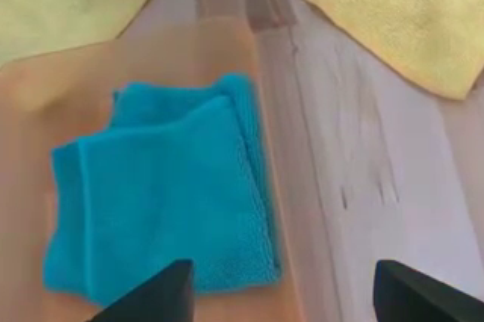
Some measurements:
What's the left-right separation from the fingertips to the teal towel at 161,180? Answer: Left: 6.6 centimetres.
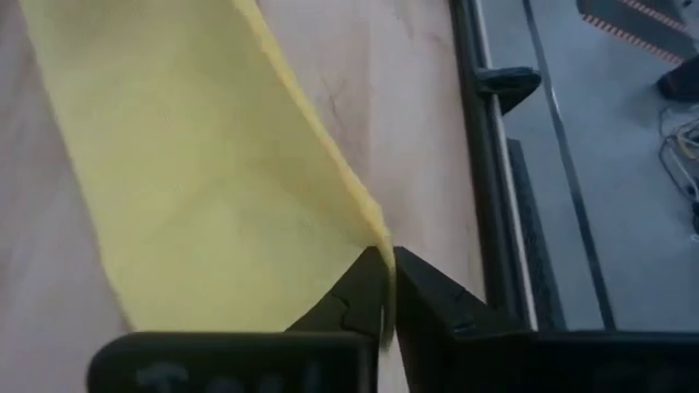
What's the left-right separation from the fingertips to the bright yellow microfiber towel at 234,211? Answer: Left: 7.6 centimetres.
